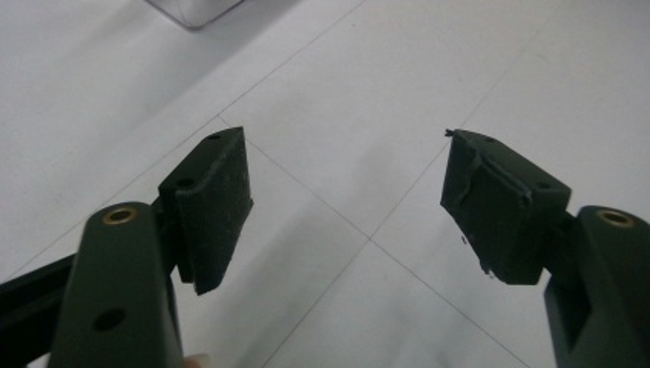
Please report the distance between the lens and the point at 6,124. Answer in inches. Close to 6.1 inches.
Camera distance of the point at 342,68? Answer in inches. Close to 6.9 inches.
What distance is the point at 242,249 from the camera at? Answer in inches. Estimated at 5.2 inches.
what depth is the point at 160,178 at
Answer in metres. Estimated at 0.144 metres.
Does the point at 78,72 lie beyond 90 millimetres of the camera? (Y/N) Y
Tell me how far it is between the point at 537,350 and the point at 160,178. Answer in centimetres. Around 16.1 centimetres.
